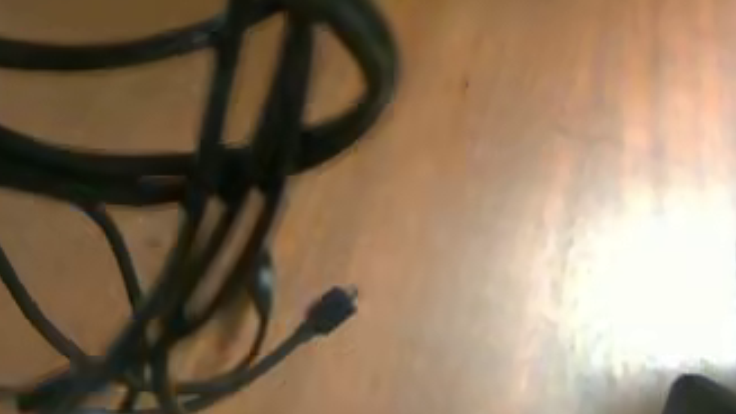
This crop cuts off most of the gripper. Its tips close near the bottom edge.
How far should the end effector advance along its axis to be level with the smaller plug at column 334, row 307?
10.9 in
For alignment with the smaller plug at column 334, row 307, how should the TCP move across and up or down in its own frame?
0.2 in to the right; 7.9 in down
